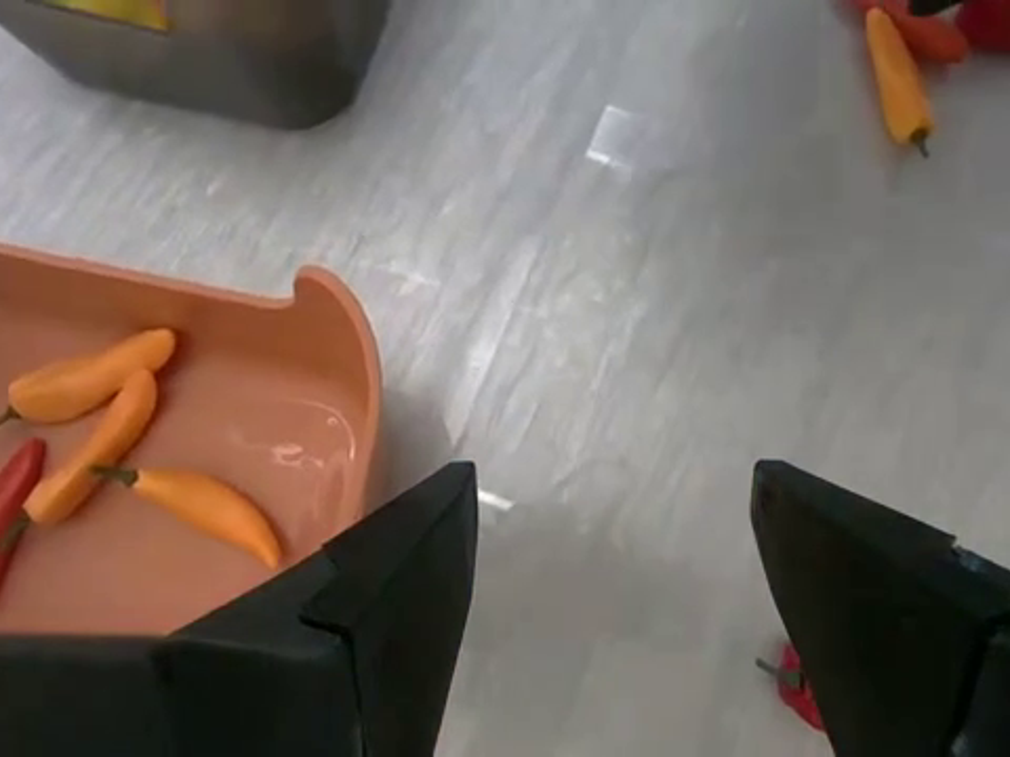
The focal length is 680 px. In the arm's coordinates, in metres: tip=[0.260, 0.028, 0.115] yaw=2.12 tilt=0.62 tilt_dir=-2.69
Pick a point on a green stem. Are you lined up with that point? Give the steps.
Green stem: at (7, 417)
Going straight down, the gripper lands at: (560, 541)
Offset right in the image ~ -0.181 m
Offset up in the image ~ 0.038 m
Image right, in the arm's axes = (cos(yaw), sin(yaw)) = (cos(2.12), sin(2.12)) = (-0.522, 0.853)
Image up, in the arm's axes = (-sin(yaw), cos(yaw)) = (-0.853, -0.522)
Move = offset right * image right + offset up * image up = -0.181 * (-0.522, 0.853) + 0.038 * (-0.853, -0.522) = (0.062, -0.174) m
New position = tip + move = (0.260, 0.028) + (0.062, -0.174) = (0.322, -0.146) m
Length of the move = sqrt(0.062**2 + (-0.174)**2) = 0.185 m
Lined up (within 0.02 m)? 0.185 >= 0.02, so no
